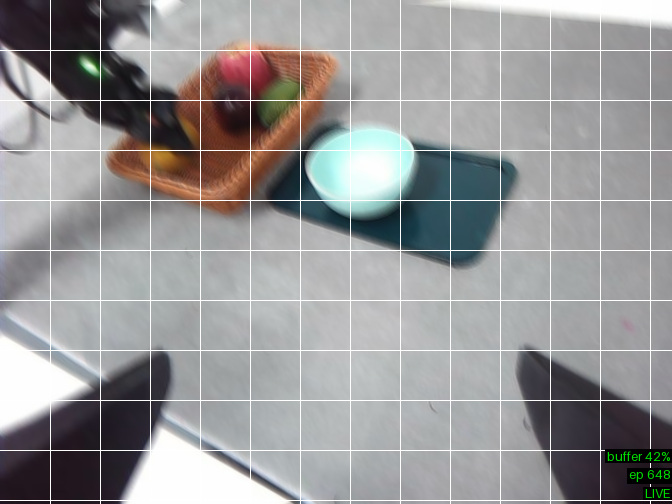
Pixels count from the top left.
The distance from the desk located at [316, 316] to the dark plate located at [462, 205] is 0.208 m.
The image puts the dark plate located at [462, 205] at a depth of 0.533 m.
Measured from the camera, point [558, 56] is 0.687 m away.
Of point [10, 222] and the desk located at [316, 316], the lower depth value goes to the desk located at [316, 316].
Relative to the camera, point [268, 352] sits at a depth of 0.453 m.
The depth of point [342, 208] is 0.509 m.
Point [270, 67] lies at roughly 0.697 m from the camera.
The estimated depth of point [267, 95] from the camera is 0.623 m.
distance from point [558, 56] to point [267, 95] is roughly 0.423 m
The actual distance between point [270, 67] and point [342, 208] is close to 0.310 m.
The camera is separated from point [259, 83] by 0.661 m.
